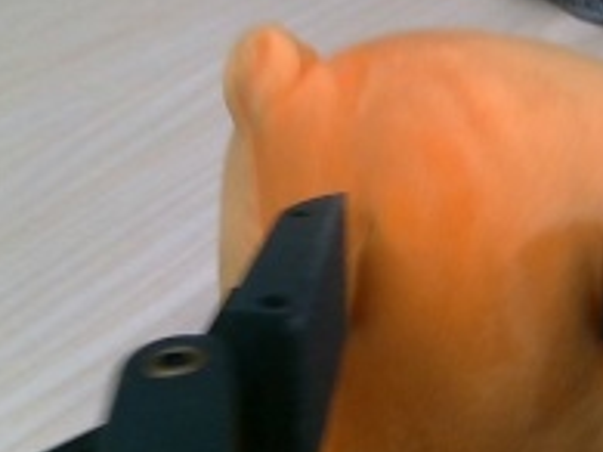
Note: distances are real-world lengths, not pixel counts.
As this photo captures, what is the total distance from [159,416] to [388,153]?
0.232 feet

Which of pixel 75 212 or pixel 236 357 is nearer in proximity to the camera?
pixel 236 357

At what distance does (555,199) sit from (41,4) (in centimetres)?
34.5

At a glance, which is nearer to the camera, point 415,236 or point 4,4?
point 415,236

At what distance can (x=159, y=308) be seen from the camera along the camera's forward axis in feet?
0.774

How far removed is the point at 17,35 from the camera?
36.3cm

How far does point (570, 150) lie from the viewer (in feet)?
0.380

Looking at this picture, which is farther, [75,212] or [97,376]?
[75,212]

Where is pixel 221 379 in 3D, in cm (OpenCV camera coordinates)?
(-0.7, 1.5, 6.8)

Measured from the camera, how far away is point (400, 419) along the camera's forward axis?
0.107 meters

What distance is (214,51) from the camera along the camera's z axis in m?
0.339

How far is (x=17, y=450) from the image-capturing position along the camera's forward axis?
0.681ft

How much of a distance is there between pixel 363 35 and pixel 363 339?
0.838 feet

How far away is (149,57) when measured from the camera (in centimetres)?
34.1

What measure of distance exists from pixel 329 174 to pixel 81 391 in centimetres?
13.0

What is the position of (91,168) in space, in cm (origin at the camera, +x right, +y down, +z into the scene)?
(-8.2, -2.3, 28.8)

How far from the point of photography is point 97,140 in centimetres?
30.0
